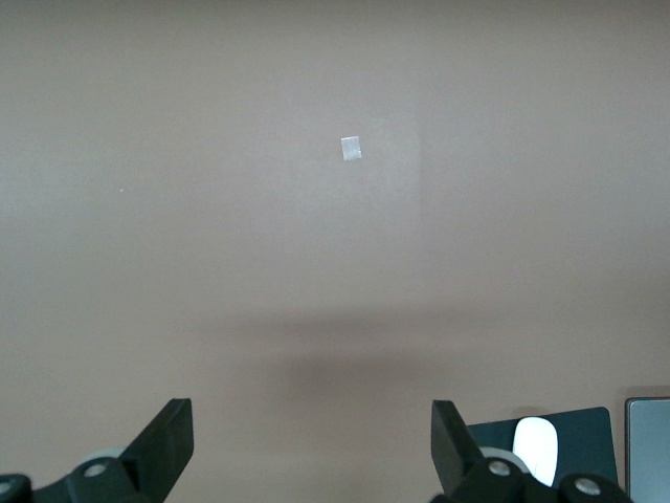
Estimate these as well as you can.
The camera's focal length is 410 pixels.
Input: Camera-to-surface at (169, 51) range in centimetres?
Output: approx. 55.3 centimetres
Input: Give me the range from the camera to the surface at (626, 406). (in centimetres)
Output: approx. 55.3 centimetres
Input: Let me know the depth of the surface at (183, 257). (in centimetres)
Output: approx. 57.5 centimetres
Input: Give me the depth of the surface at (534, 203). (in centimetres)
Output: approx. 54.8 centimetres
Input: Distance between the surface at (449, 86) and the surface at (526, 62) please
(in centimetres)
Output: approx. 10.5 centimetres
